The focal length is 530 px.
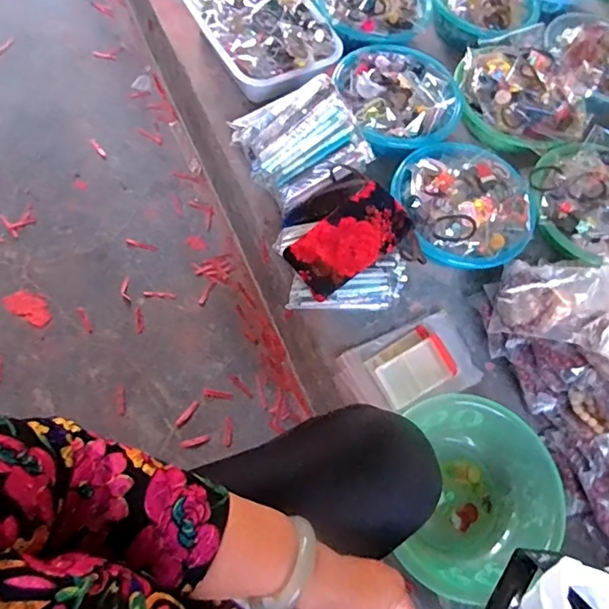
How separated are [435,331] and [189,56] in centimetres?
68.3

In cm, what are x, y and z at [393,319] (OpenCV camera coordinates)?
(13.7, 2.3, 81.2)

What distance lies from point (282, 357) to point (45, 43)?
914 mm

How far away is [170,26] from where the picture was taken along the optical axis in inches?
39.89

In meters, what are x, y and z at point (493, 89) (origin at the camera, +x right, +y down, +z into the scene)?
(0.323, -0.368, 0.900)

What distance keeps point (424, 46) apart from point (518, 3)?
19.5 cm

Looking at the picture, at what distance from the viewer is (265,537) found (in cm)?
39.5

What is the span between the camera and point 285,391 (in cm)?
93.2

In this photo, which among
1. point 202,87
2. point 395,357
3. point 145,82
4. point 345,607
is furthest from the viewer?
point 145,82

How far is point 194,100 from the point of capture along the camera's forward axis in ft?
3.20

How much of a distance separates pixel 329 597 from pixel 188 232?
778 millimetres

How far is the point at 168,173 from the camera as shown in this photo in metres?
1.09

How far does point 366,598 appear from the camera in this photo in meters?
0.39

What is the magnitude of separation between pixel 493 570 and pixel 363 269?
0.42m

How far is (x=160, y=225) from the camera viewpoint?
1.03 m

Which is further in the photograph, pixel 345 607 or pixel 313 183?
pixel 313 183

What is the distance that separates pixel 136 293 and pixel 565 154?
2.585ft

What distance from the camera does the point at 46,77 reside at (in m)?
1.17

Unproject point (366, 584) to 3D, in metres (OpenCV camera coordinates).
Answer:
(0.047, 0.213, 0.400)

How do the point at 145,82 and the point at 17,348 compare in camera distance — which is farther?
the point at 145,82

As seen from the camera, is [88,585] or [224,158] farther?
[224,158]

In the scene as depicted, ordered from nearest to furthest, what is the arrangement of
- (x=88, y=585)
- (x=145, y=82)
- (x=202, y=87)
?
(x=88, y=585), (x=202, y=87), (x=145, y=82)

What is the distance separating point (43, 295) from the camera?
3.072ft
